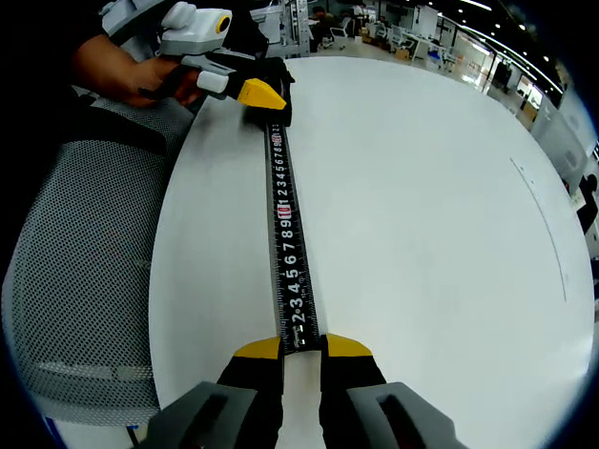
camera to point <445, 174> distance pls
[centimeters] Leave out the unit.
18.0

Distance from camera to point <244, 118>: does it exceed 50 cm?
No

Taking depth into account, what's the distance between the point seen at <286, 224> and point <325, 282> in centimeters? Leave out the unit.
5.0

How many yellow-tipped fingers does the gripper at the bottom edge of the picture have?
The gripper at the bottom has two yellow-tipped fingers.

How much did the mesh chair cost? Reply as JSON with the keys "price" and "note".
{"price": null, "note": "The photo can't show what the chair cost."}

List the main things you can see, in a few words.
Tape measure, white table, mesh chair, hand, grippers, office background

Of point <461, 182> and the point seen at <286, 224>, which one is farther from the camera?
point <461, 182>

